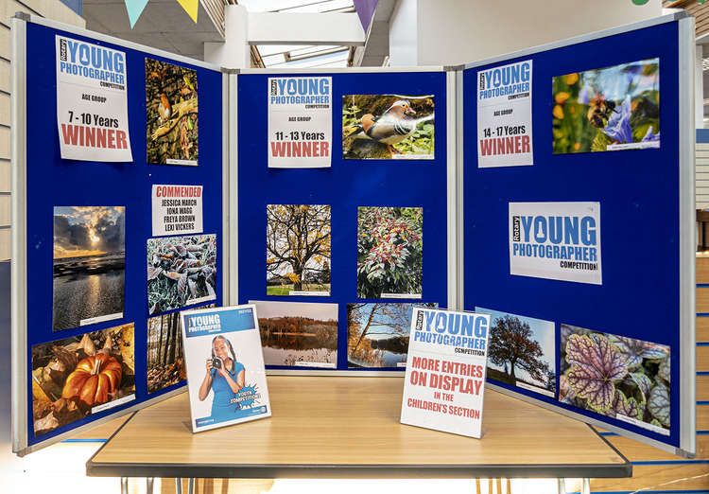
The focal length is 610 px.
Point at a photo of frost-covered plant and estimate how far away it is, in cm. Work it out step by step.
Pixel: (615, 377)
Opposite edges: (562, 349), (668, 403)
Size in the image = sqrt((668 - 562)**2 + (403 - 349)**2) = 119 px
Real size ~ 30.6 cm
Distance from the camera = focal length * real size / size in the image = 610 * 30.6 / 119 = 156.9 cm
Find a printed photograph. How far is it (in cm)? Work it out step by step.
Pixel: (88, 265)
Opposite edges: (82, 325), (94, 206)
Size in the image = sqrt((94 - 82)**2 + (325 - 206)**2) = 120 px
Real size ~ 30.6 cm
Distance from the camera = focal length * real size / size in the image = 610 * 30.6 / 120 = 155.6 cm
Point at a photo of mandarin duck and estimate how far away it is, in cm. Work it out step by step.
Pixel: (388, 127)
Opposite edges: (342, 126), (433, 127)
Size in the image = sqrt((433 - 342)**2 + (127 - 126)**2) = 91 px
Real size ~ 28.3 cm
Distance from the camera = focal length * real size / size in the image = 610 * 28.3 / 91 = 189.7 cm
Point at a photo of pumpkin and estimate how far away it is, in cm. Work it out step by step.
Pixel: (81, 376)
Opposite edges: (32, 411), (132, 340)
Size in the image = sqrt((132 - 32)**2 + (411 - 340)**2) = 123 px
Real size ~ 31.3 cm
Distance from the camera = focal length * real size / size in the image = 610 * 31.3 / 123 = 155.2 cm
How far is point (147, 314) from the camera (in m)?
1.72
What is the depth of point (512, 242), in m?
1.77
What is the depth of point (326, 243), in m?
1.94
